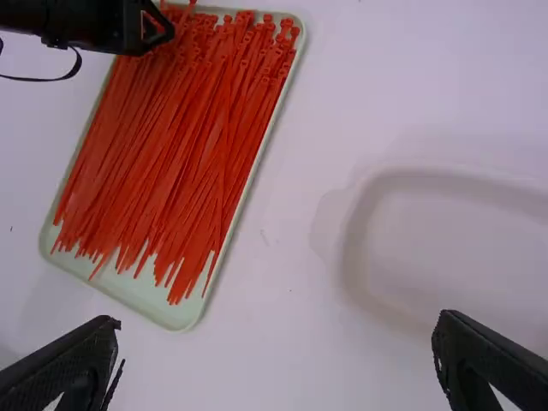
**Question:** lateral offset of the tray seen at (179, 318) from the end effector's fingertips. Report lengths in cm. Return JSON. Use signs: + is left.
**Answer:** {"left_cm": 10.4}

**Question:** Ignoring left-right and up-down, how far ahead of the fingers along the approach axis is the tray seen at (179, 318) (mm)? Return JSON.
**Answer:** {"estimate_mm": 201}

